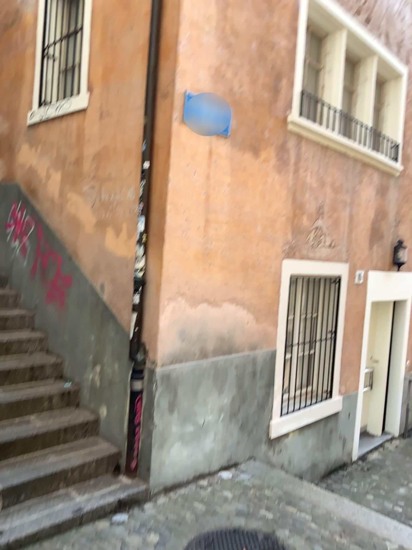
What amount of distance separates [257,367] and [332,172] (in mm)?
2237

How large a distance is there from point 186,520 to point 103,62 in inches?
143

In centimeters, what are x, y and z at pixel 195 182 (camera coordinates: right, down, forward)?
(-9, -70, 353)

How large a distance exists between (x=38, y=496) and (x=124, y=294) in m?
1.50

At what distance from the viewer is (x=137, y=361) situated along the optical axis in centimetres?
346

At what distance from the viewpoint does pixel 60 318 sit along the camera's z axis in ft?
13.9

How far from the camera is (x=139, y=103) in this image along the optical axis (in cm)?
359

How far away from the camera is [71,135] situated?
4.19 meters

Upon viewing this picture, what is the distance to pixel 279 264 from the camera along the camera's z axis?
4.36 m

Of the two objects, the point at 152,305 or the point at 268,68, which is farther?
the point at 268,68

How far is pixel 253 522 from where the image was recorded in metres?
3.15

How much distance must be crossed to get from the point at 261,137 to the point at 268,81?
1.64ft

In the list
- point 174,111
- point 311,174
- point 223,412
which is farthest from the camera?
point 311,174

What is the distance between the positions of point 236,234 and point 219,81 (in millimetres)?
1223

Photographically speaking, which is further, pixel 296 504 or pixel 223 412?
pixel 223 412

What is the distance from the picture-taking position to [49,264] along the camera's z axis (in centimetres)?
439

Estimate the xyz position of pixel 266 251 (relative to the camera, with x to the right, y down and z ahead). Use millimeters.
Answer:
(544, -202, 4199)

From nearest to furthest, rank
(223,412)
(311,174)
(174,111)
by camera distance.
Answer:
(174,111) < (223,412) < (311,174)

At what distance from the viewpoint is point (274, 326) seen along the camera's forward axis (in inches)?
173

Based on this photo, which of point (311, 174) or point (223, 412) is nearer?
point (223, 412)

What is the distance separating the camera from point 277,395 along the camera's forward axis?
14.8 ft

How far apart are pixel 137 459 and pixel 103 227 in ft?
6.04

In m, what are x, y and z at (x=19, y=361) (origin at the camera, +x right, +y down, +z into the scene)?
(-1.59, 0.74, 3.87)
